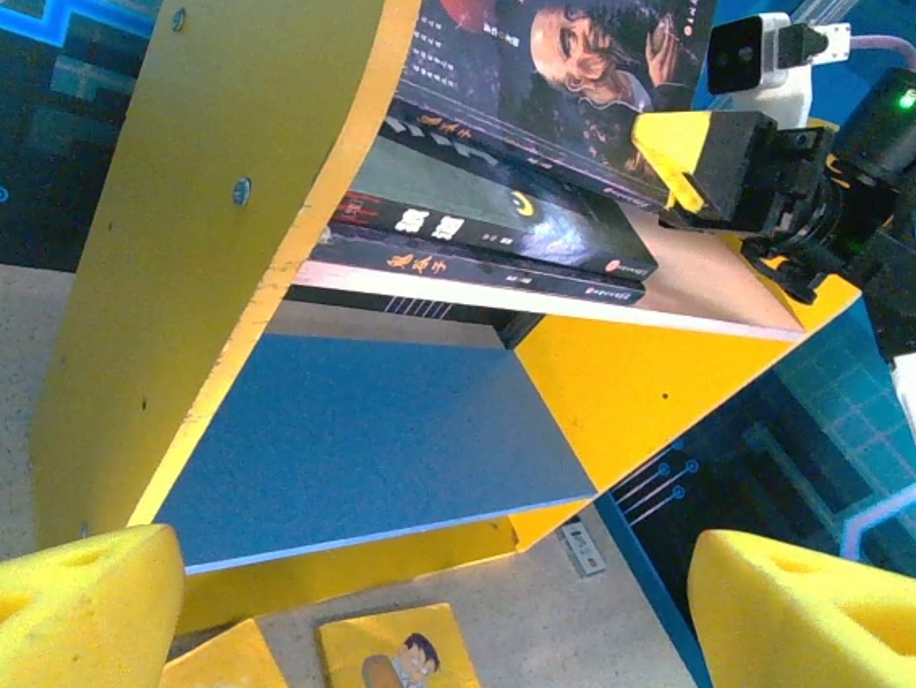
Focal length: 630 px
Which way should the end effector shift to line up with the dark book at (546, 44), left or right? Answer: Confirmed: right.
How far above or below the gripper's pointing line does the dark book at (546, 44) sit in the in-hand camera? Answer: Estimate: 5.9 cm up.
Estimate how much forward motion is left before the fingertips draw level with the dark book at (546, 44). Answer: I'd say 26.4 cm.
